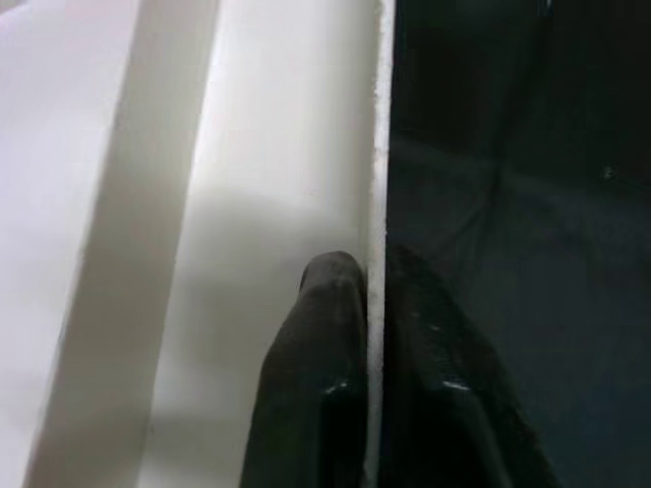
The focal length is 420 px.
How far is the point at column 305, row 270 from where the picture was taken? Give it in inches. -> 3.4 inches
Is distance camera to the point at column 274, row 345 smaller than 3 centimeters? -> Nope
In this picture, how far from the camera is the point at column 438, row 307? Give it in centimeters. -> 6.5 centimeters
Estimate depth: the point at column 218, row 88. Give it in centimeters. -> 16.2 centimeters
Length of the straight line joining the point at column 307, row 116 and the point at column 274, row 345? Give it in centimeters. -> 10.6 centimeters
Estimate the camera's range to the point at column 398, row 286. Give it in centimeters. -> 6.8 centimeters
